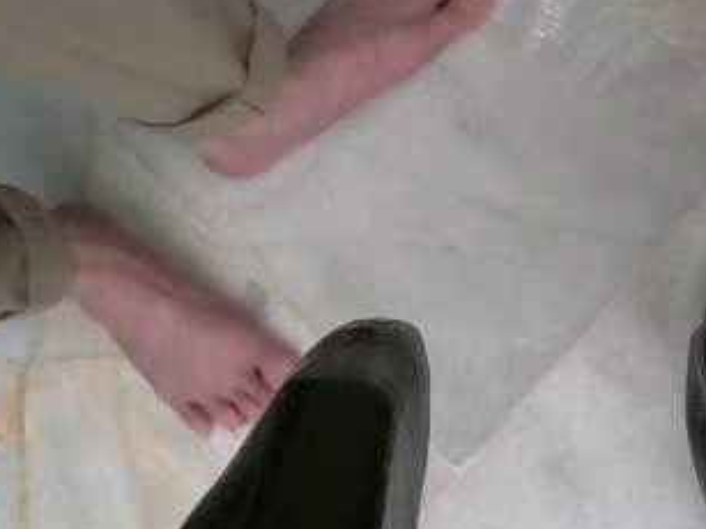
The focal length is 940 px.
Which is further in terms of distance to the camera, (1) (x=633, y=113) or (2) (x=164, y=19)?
(1) (x=633, y=113)

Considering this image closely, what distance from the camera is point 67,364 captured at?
747mm

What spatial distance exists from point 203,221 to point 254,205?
42 mm

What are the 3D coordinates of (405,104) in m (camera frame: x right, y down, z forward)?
(0.038, -0.112, 0.657)

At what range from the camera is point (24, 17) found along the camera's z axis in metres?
0.39

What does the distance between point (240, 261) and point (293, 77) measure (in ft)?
0.50

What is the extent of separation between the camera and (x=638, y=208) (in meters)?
0.60

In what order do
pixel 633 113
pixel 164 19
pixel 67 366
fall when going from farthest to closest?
pixel 67 366, pixel 633 113, pixel 164 19

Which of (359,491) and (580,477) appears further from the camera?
(580,477)

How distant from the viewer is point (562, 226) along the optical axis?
616mm

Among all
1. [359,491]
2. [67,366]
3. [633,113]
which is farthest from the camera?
[67,366]

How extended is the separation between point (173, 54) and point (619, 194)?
0.984 feet

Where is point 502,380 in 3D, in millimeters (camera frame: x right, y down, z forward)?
(101, 78, 626)

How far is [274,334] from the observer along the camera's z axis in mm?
683

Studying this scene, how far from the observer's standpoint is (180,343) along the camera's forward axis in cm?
66.5

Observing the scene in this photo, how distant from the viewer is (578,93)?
2.022ft

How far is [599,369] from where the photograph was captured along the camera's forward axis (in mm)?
604

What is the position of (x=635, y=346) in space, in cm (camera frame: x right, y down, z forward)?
(18.6, 5.3, 59.7)

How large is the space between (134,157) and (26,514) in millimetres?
286

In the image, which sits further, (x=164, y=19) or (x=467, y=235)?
(x=467, y=235)

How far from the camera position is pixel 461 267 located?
25.17 inches

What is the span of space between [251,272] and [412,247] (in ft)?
0.40

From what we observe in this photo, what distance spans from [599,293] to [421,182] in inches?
5.70
